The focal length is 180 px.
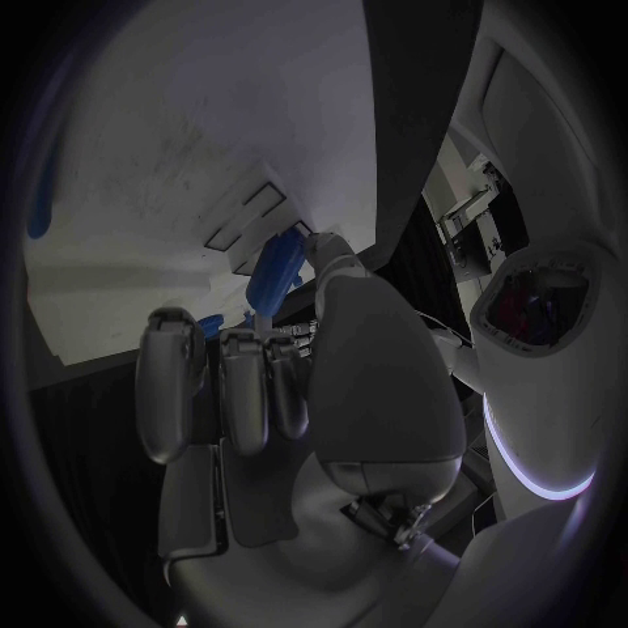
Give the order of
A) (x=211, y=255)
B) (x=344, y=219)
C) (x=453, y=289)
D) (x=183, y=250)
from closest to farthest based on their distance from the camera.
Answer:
(x=183, y=250), (x=211, y=255), (x=344, y=219), (x=453, y=289)

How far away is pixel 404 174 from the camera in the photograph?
14.5cm

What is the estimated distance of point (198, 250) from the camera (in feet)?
0.389

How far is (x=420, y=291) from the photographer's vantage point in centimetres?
112.9

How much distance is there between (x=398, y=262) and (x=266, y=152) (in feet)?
4.335

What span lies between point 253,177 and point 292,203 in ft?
0.097

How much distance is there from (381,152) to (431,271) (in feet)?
4.210

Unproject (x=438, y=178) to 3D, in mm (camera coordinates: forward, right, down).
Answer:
(903, 914, -762)

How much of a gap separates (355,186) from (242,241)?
0.102 metres

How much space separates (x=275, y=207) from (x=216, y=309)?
209 millimetres

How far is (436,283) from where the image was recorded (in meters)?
1.073

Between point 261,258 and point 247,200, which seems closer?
point 247,200

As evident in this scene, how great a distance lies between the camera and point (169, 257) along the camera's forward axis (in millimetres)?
104

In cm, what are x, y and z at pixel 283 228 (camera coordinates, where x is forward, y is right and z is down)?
(11.7, -1.8, -4.8)

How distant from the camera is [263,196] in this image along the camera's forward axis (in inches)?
3.46

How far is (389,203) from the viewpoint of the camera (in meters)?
0.192

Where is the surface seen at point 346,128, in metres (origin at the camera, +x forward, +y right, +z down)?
(0.080, 0.021, -0.086)

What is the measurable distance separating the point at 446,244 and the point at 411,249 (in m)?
0.316

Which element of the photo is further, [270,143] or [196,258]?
[196,258]

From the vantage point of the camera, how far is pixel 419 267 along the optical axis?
1.118 metres

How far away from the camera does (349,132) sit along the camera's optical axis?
83 millimetres

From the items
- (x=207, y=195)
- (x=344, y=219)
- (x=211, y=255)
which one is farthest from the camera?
(x=344, y=219)

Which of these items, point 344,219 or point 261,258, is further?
point 344,219
